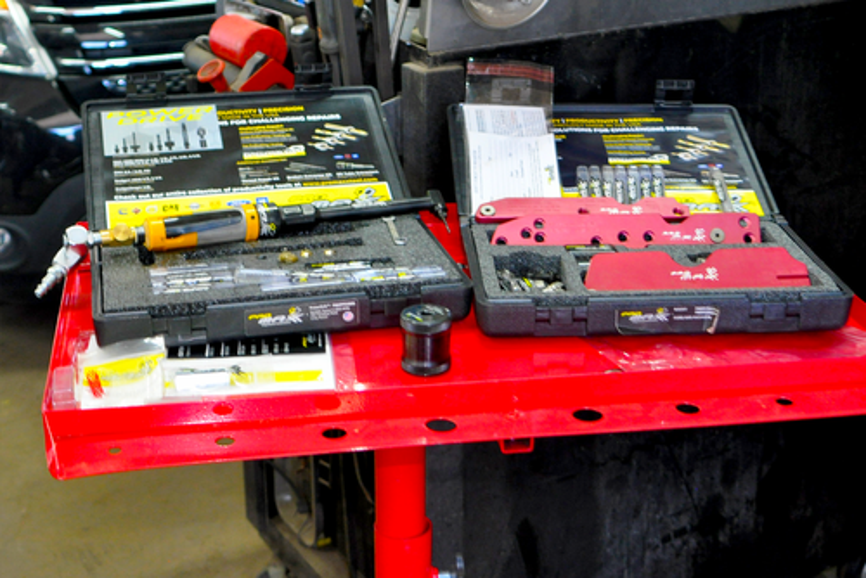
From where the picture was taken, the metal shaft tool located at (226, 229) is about five feet away.
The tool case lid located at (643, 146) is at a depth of five feet.
